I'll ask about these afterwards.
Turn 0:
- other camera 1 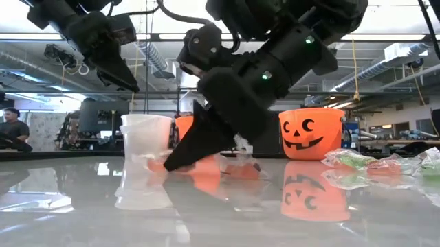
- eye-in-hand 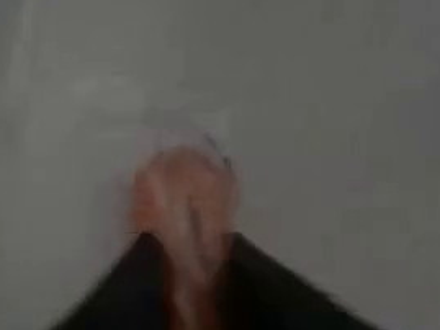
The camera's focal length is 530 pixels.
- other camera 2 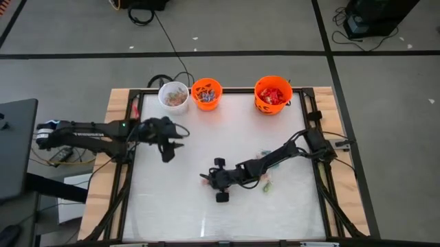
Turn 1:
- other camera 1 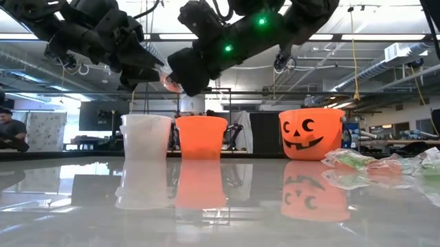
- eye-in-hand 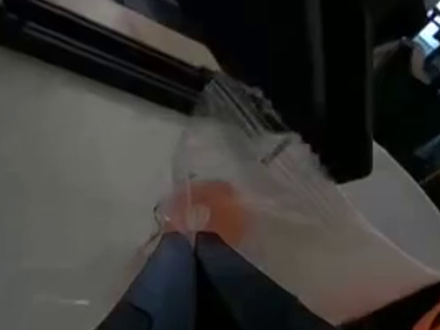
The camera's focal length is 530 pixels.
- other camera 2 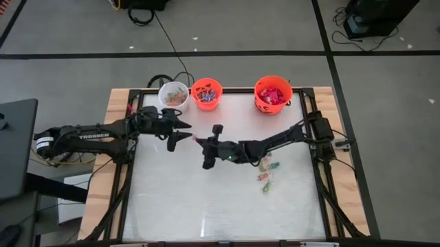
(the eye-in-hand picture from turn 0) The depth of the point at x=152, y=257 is 91 millimeters.
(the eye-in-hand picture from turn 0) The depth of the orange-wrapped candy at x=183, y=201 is 118 millimeters.
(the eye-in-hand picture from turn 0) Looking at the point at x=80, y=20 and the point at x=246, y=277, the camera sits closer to the point at x=246, y=277.
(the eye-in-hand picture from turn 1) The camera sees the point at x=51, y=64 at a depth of 418 millimeters.
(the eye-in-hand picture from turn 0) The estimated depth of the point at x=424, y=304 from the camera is 127 millimeters.
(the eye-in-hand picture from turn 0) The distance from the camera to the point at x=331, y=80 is 150 millimeters.
